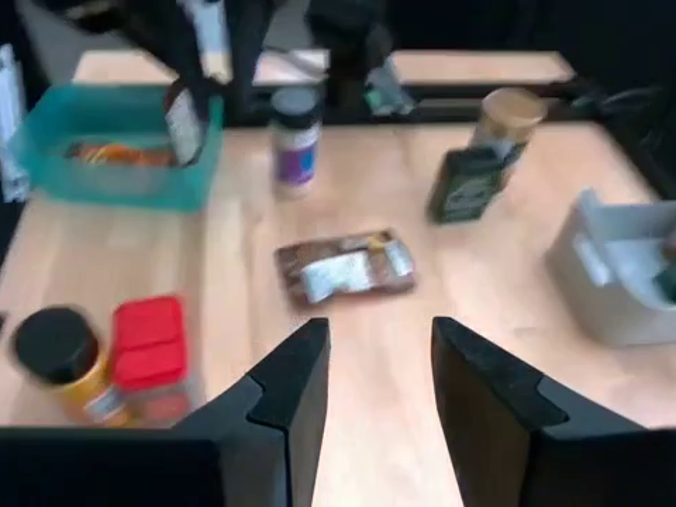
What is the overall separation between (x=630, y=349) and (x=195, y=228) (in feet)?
1.439

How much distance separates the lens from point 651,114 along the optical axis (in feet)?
4.711

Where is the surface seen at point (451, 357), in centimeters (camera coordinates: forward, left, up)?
(8.8, -2.2, -2.0)

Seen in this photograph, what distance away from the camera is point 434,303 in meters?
0.437

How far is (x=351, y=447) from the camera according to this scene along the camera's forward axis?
34.8cm

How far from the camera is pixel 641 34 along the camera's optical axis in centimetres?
123.8

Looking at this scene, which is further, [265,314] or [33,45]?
[33,45]

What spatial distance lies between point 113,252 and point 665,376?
52.8cm

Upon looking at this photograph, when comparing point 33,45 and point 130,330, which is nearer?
point 130,330

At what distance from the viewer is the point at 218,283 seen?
0.430m

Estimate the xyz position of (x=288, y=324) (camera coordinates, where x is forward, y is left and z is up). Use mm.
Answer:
(410, 45, -64)

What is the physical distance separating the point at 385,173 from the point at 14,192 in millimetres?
403

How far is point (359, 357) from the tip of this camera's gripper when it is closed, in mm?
296

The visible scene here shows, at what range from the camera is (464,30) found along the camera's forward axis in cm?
130.1

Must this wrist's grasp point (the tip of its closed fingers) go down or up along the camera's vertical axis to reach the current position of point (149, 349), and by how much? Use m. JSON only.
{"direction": "down", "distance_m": 0.044}

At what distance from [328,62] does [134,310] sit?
0.383 metres

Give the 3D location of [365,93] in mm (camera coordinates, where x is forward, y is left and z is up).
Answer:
(580, -35, 203)

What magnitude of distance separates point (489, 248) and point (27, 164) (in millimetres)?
469

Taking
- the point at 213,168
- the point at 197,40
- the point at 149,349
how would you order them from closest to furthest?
the point at 197,40, the point at 149,349, the point at 213,168

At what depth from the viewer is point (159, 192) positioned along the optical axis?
1.521ft

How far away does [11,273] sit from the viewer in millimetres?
418

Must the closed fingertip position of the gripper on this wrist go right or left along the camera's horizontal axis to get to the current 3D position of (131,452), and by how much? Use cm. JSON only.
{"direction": "left", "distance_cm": 2.6}

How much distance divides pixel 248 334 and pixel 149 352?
11.4cm

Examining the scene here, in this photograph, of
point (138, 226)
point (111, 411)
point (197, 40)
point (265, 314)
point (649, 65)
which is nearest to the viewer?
point (197, 40)

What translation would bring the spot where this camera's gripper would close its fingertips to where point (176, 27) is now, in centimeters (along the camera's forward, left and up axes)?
(15.2, 10.3, 14.9)

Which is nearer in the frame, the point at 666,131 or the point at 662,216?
the point at 662,216

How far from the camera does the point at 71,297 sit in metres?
0.407
